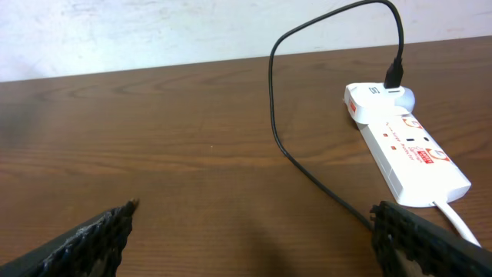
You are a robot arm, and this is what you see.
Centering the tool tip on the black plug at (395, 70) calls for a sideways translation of 0.174 m right.
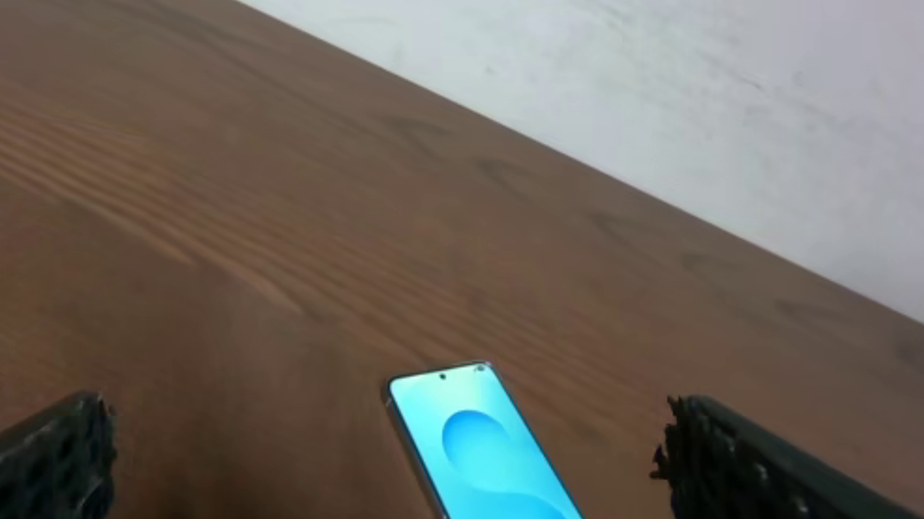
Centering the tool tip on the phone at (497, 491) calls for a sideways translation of 0.050 m right.
